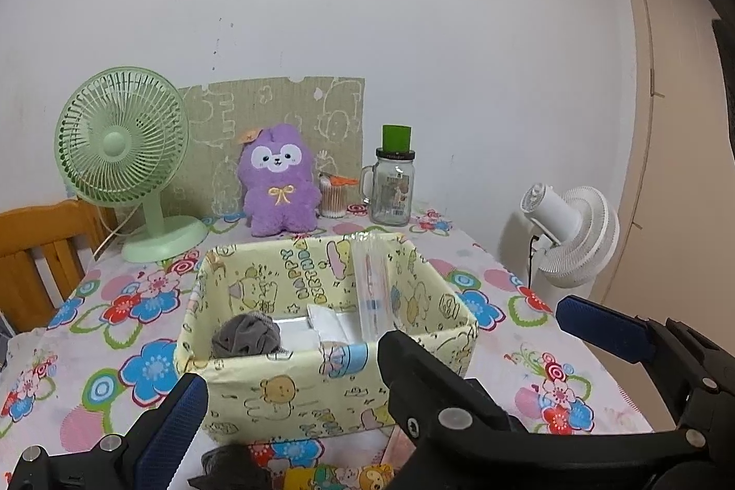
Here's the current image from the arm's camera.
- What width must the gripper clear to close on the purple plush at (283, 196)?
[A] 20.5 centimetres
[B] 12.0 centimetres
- B
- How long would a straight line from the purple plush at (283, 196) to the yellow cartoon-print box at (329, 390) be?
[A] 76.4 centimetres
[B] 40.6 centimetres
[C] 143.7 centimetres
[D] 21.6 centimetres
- B
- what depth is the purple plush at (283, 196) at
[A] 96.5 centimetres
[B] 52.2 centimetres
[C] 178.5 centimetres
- B
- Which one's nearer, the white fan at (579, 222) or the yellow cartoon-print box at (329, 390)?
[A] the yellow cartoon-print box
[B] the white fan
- A
